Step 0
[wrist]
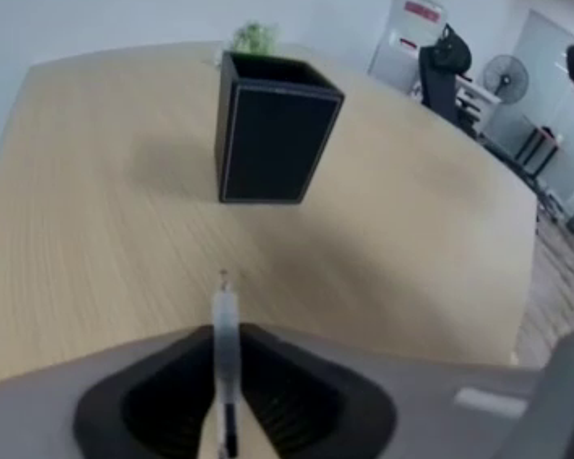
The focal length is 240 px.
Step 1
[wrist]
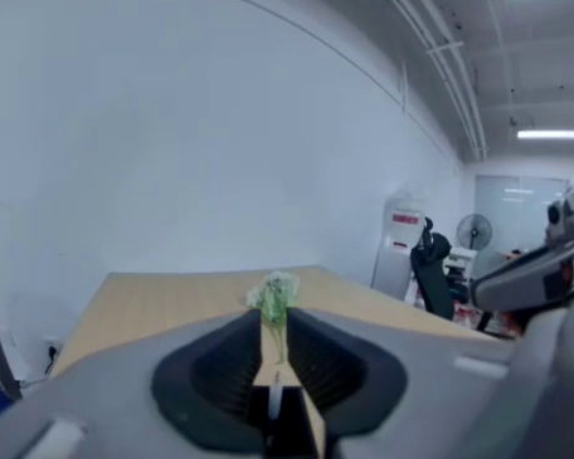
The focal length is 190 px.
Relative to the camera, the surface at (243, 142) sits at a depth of 29.8 inches.
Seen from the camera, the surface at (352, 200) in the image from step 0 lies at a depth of 12.0 inches.
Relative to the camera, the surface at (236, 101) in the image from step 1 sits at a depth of 27.6 inches.
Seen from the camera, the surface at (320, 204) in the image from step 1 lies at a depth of 41.0 inches.
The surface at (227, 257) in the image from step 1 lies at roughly 31.4 inches from the camera.
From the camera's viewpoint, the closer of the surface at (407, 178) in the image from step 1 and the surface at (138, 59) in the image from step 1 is the surface at (138, 59) in the image from step 1.
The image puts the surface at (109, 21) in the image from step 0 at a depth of 16.4 inches.
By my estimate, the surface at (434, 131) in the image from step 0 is 22.1 inches from the camera.
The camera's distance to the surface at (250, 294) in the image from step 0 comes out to 7.6 inches.
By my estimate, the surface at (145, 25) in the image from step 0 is 19.4 inches from the camera.
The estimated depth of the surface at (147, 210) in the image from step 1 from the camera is 23.3 inches.
